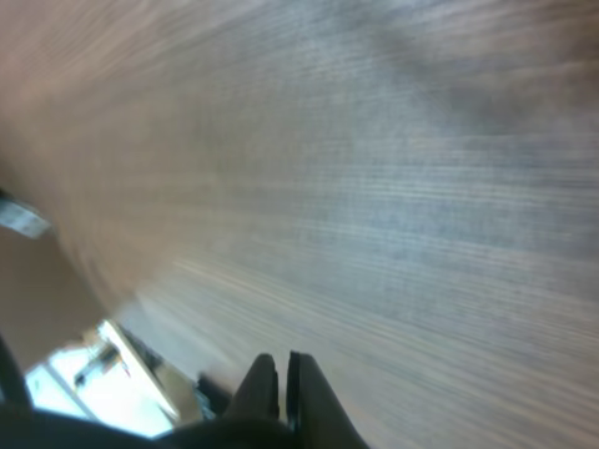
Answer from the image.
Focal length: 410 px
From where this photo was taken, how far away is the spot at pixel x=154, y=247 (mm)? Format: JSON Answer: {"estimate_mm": 329}
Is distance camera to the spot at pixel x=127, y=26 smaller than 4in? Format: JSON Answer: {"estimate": false}
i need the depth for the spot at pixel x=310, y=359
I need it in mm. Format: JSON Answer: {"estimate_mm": 85}
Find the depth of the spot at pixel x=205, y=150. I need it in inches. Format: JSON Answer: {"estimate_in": 7}
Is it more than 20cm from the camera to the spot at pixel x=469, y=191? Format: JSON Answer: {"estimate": false}
